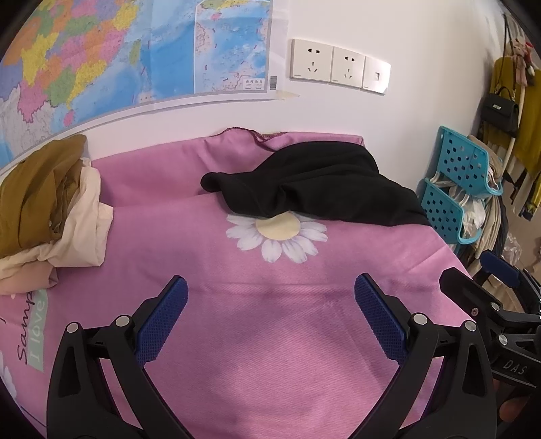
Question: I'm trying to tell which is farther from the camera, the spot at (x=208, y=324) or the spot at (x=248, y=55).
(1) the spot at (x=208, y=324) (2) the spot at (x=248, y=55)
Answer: (2) the spot at (x=248, y=55)

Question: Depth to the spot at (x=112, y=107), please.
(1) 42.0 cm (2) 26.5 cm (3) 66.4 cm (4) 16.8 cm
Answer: (2) 26.5 cm

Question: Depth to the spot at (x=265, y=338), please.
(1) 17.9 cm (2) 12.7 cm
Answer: (1) 17.9 cm

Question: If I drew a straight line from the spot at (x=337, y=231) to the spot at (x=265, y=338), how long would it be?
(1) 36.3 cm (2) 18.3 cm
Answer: (2) 18.3 cm

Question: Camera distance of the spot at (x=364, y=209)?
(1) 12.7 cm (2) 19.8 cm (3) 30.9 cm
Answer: (3) 30.9 cm

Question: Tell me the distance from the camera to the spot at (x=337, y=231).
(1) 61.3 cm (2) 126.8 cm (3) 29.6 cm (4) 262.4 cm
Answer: (3) 29.6 cm

